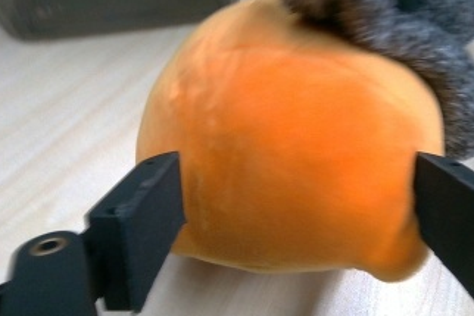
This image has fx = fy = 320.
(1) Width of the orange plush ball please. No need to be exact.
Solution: Around 82 millimeters
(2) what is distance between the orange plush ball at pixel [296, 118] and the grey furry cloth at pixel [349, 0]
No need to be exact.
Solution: Around 37 millimeters
